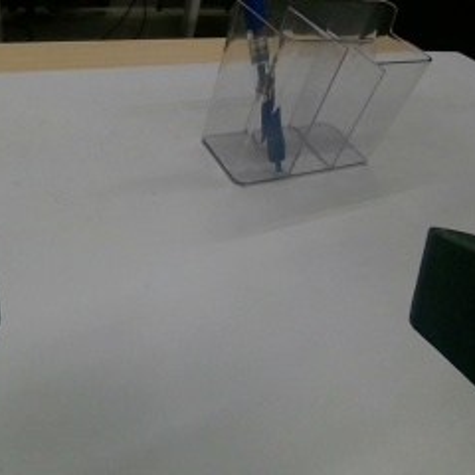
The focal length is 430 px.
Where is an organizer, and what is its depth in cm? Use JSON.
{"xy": [319, 74], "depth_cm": 24.9}
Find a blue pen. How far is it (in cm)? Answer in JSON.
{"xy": [274, 121], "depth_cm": 26.5}
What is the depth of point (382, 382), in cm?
21.0
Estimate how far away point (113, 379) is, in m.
0.189
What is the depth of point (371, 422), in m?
0.195
